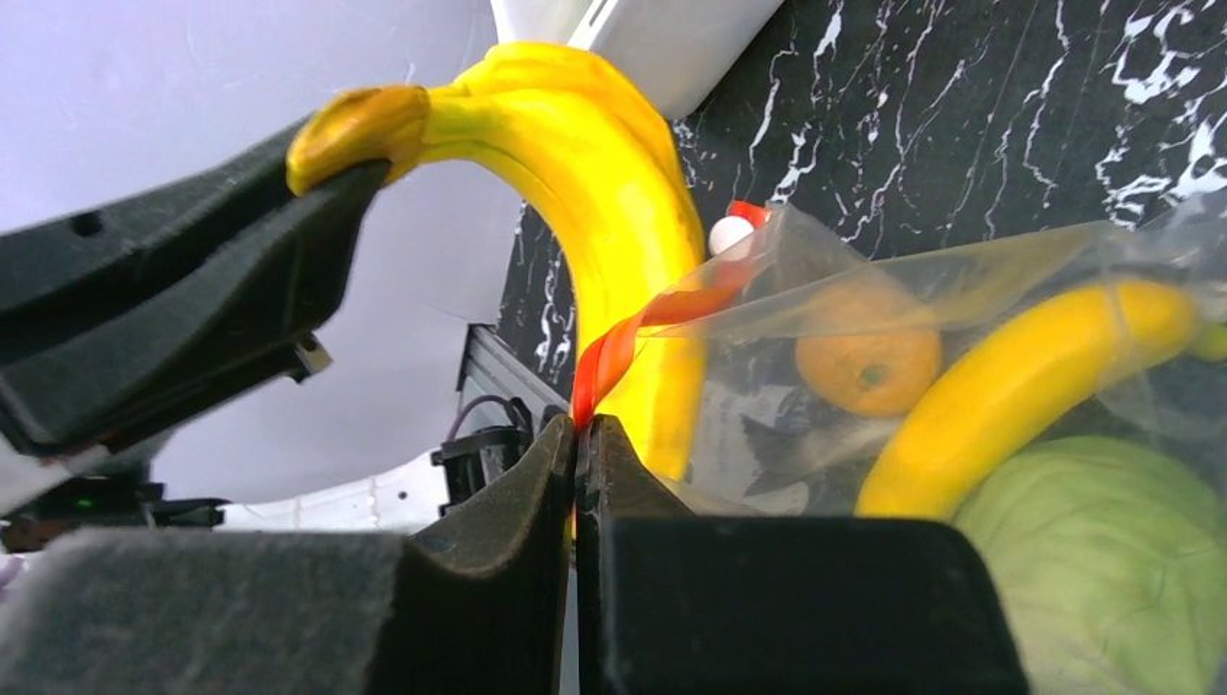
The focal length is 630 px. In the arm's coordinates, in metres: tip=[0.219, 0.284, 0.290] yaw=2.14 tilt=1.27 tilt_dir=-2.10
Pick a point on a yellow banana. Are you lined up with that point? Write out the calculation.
Yellow banana: at (1067, 336)
Going straight down, the gripper lands at: (926, 430)
Gap right in the image: about 0.039 m
Gap up in the image: about 0.035 m
Image right, in the arm's axes = (cos(yaw), sin(yaw)) = (cos(2.14), sin(2.14)) = (-0.539, 0.842)
Image up, in the arm's axes = (-sin(yaw), cos(yaw)) = (-0.842, -0.539)
Move = gap right * image right + gap up * image up = 0.039 * (-0.539, 0.842) + 0.035 * (-0.842, -0.539) = (-0.050, 0.014) m
Target = tip + move = (0.219, 0.284) + (-0.050, 0.014) = (0.169, 0.298) m
Length of the move = sqrt((-0.050)^2 + 0.014^2) = 0.052 m
Lined up (within 0.02 m)? 0.052 >= 0.02, so no
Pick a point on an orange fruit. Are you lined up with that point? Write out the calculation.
Orange fruit: at (867, 365)
Going straight down, the gripper lands at: (926, 430)
Gap right in the image: about -0.018 m
Gap up in the image: about 0.026 m
Image right, in the arm's axes = (cos(yaw), sin(yaw)) = (cos(2.14), sin(2.14)) = (-0.539, 0.842)
Image up, in the arm's axes = (-sin(yaw), cos(yaw)) = (-0.842, -0.539)
Move = gap right * image right + gap up * image up = -0.018 * (-0.539, 0.842) + 0.026 * (-0.842, -0.539) = (-0.012, -0.029) m
Target = tip + move = (0.219, 0.284) + (-0.012, -0.029) = (0.207, 0.255) m
Length of the move = sqrt((-0.012)^2 + (-0.029)^2) = 0.031 m
Lined up (within 0.02 m)? 0.031 >= 0.02, so no
